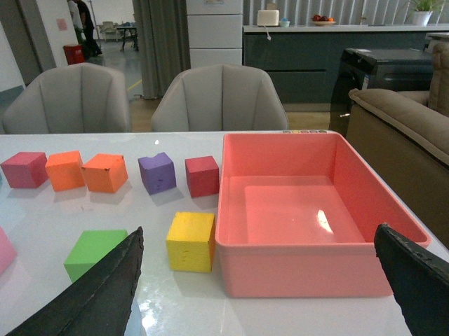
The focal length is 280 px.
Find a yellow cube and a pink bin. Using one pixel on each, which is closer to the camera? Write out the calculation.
Yellow cube: at (191, 240), depth ≈ 37.6 cm
Pink bin: at (302, 269), depth ≈ 33.1 cm
Comparison: 33.1 < 37.6
Closer to the camera: pink bin
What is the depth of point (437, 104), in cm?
141.6
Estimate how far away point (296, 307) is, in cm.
35.9
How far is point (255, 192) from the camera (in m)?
0.582
